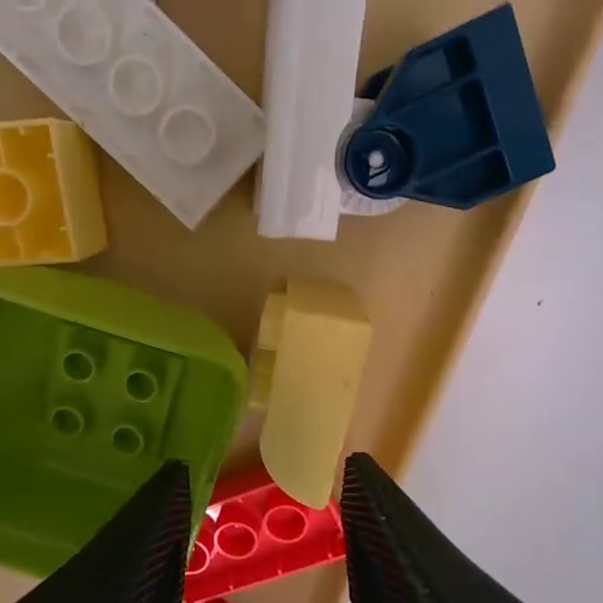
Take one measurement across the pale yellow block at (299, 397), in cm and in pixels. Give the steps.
Actual size ≈ 5.2 cm
Edge pixels: (278, 484), (327, 283)
Size in pixels = sqrt((327 - 278)^2 + (484 - 283)^2) = 207 px
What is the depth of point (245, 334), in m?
0.141
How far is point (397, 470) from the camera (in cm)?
14.1
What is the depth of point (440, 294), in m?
0.134
